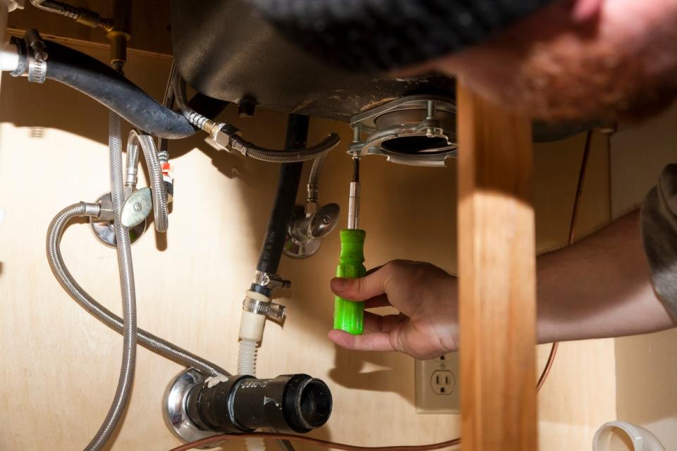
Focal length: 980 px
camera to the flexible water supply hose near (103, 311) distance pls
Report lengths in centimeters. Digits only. 107.1
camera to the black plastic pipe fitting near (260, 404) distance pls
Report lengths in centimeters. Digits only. 99.6
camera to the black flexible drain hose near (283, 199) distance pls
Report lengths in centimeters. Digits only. 111.1
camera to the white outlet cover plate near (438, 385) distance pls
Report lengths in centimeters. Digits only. 122.6
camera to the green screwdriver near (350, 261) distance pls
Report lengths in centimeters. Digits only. 107.1
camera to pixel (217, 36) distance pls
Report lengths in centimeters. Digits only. 91.9
